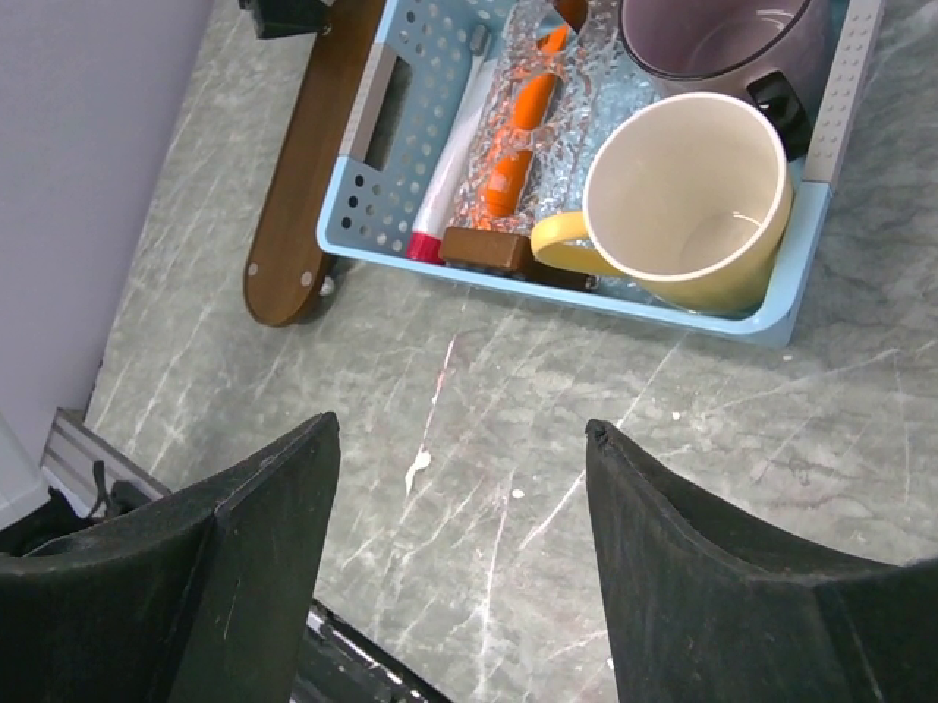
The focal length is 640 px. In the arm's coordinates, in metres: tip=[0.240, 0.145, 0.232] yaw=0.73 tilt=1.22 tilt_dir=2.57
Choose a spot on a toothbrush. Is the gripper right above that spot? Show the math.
Toothbrush: pixel (452, 147)
Going straight down, the gripper lands at: (728, 477)
Offset right in the image ≈ -0.154 m
Offset up in the image ≈ 0.228 m
Image right, in the arm's axes = (cos(yaw), sin(yaw)) = (cos(0.73), sin(0.73)) = (0.745, 0.667)
Image up, in the arm's axes = (-sin(yaw), cos(yaw)) = (-0.667, 0.745)
Move = offset right × image right + offset up × image up = -0.154 × (0.745, 0.667) + 0.228 × (-0.667, 0.745) = (-0.267, 0.067) m
Target = tip + move = (0.240, 0.145) + (-0.267, 0.067) = (-0.027, 0.212) m
Length of the move = √((-0.267)² + 0.067²) = 0.275 m
Lined up (within 0.02 m)? 0.275 ≥ 0.02, so no
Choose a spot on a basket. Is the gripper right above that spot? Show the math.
Basket: pixel (803, 261)
Going straight down, the gripper lands at: (728, 477)
Offset right in the image ≈ 0.060 m
Offset up in the image ≈ 0.074 m
Image right, in the arm's axes = (cos(yaw), sin(yaw)) = (cos(0.73), sin(0.73)) = (0.745, 0.667)
Image up, in the arm's axes = (-sin(yaw), cos(yaw)) = (-0.667, 0.745)
Move = offset right × image right + offset up × image up = 0.060 × (0.745, 0.667) + 0.074 × (-0.667, 0.745) = (-0.005, 0.095) m
Target = tip + move = (0.240, 0.145) + (-0.005, 0.095) = (0.235, 0.240) m
Length of the move = √((-0.005)² + 0.095²) = 0.095 m
Lined up (within 0.02 m)? 0.095 ≥ 0.02, so no
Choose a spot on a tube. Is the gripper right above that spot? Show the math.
Tube: pixel (522, 139)
Going straight down, the gripper lands at: (728, 477)
Offset right in the image ≈ -0.094 m
Offset up in the image ≈ 0.209 m
Image right, in the arm's axes = (cos(yaw), sin(yaw)) = (cos(0.73), sin(0.73)) = (0.745, 0.667)
Image up, in the arm's axes = (-sin(yaw), cos(yaw)) = (-0.667, 0.745)
Move = offset right × image right + offset up × image up = -0.094 × (0.745, 0.667) + 0.209 × (-0.667, 0.745) = (-0.209, 0.093) m
Target = tip + move = (0.240, 0.145) + (-0.209, 0.093) = (0.031, 0.238) m
Length of the move = √((-0.209)² + 0.093²) = 0.229 m
Lined up (within 0.02 m)? 0.229 ≥ 0.02, so no
